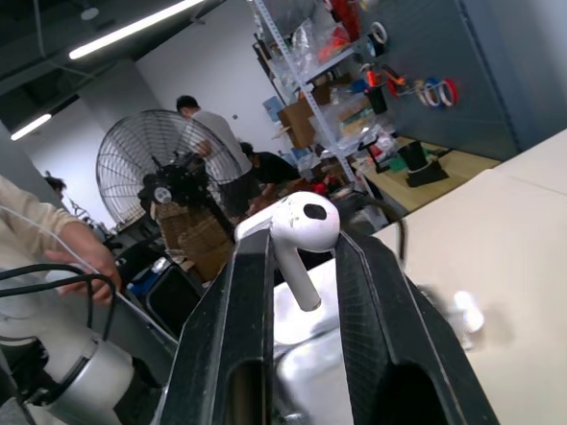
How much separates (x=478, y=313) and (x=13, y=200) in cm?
100.8

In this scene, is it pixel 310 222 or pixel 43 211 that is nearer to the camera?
pixel 310 222

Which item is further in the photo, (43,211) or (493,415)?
(43,211)

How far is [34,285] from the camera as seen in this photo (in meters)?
0.272

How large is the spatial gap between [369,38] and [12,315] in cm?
150.3

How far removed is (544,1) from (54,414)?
1226 millimetres

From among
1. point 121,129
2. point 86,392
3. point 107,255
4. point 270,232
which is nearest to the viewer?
point 270,232

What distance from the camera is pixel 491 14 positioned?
3.033 feet

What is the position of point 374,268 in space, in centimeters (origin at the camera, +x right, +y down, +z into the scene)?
(1.8, 1.1, 7.4)

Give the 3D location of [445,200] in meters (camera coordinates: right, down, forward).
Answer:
(0.287, -0.021, 0.676)

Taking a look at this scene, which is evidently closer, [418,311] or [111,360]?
[418,311]

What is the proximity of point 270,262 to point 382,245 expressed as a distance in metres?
0.025

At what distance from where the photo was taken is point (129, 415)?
0.316 metres

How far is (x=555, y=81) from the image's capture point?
1001 millimetres

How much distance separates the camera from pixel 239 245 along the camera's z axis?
8.6 cm

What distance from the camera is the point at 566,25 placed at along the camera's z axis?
90.2 cm

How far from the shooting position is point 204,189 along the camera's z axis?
1301 millimetres

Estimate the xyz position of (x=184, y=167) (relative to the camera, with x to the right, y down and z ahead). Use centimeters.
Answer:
(-32.6, -15.0, 124.4)

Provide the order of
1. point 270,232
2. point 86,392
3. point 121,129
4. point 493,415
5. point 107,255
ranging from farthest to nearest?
point 121,129 > point 107,255 > point 86,392 > point 270,232 > point 493,415

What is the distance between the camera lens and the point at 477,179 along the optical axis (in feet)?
2.240

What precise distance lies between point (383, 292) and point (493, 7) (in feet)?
3.671

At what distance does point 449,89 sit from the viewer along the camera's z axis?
44.79 inches

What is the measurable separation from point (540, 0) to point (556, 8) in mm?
44
